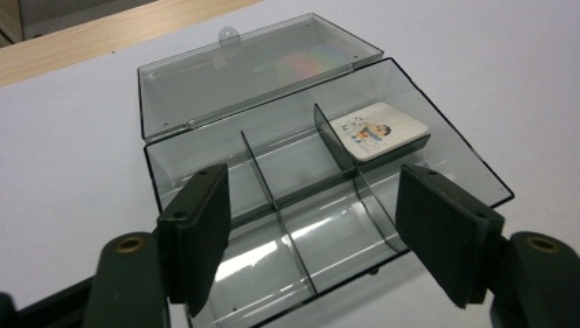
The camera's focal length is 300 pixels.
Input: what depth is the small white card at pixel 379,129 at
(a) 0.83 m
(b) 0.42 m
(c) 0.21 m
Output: c
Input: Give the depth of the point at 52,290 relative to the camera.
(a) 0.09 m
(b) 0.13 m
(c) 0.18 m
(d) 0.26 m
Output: c
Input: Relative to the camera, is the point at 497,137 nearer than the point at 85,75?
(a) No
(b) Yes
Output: b
